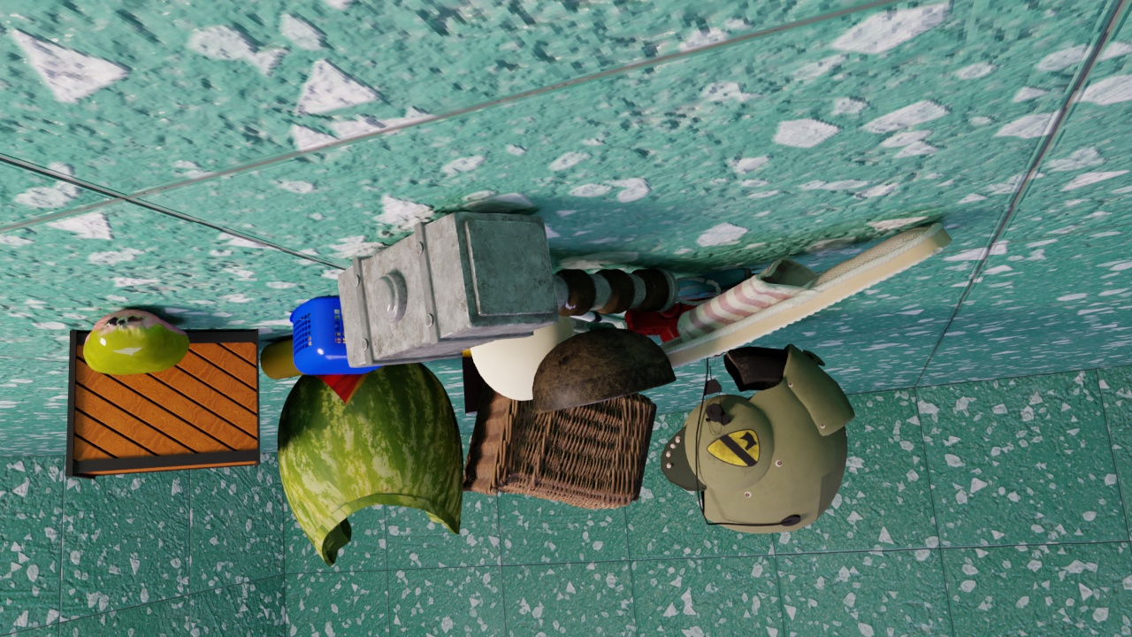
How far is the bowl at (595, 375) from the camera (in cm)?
67.7
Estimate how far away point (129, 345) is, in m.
0.723
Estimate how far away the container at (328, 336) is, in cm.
79.0
